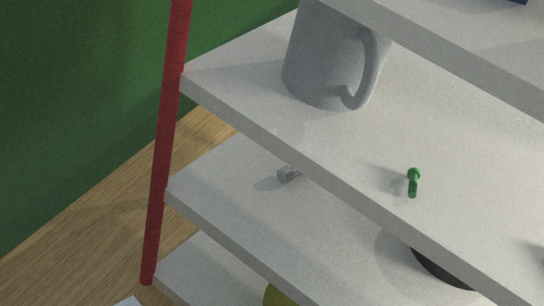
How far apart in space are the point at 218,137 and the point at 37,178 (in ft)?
0.809

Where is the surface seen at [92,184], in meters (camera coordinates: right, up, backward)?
(-0.278, -0.049, -0.971)

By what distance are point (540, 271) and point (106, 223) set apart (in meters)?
0.478

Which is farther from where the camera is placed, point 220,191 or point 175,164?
point 175,164

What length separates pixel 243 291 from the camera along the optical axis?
67.0 centimetres

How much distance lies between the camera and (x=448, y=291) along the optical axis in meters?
0.557

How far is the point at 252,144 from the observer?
649mm

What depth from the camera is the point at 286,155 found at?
462mm

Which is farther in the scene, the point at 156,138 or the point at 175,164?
the point at 175,164

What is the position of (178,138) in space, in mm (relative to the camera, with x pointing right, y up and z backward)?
(-128, 19, -854)

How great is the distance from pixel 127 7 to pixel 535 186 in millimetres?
566

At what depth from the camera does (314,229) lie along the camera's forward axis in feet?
1.897

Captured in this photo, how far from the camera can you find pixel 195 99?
0.496 meters

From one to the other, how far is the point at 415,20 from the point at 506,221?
174 millimetres

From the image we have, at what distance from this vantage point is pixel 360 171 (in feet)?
1.478

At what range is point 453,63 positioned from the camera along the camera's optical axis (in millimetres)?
350
